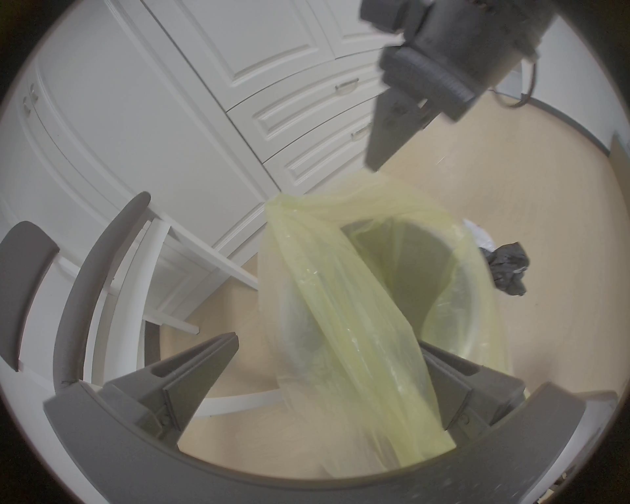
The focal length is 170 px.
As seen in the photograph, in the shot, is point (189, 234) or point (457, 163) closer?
point (189, 234)

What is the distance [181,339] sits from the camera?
59.6 cm

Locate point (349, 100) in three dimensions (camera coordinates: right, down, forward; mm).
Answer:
(123, -531, 465)

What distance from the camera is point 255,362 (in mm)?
428

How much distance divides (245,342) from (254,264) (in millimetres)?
291

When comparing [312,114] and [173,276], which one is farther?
[173,276]

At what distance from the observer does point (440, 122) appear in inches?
26.99

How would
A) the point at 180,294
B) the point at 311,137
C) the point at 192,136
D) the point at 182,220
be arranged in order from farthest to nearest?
the point at 180,294 → the point at 311,137 → the point at 182,220 → the point at 192,136

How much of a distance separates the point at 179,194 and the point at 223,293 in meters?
0.41

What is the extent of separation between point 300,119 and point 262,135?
130 millimetres

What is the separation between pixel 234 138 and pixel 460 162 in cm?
81.2

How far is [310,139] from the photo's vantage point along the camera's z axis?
1.636ft

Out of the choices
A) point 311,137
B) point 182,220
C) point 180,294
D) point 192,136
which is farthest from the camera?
point 180,294

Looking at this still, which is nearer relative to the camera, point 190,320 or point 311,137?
point 311,137

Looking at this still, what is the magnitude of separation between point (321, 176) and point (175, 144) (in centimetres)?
48.0

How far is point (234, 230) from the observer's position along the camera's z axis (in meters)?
0.56

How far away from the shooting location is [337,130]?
1.714 feet

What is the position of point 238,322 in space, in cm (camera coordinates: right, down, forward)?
(-26.3, 24.0, 52.9)

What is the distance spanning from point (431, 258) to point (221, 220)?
0.56 meters

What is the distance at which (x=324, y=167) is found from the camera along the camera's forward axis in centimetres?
58.7

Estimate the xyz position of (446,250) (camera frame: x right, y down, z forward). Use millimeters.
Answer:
(147, -2, 162)

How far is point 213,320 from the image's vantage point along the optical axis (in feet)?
1.90

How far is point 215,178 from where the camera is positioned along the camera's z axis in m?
0.42
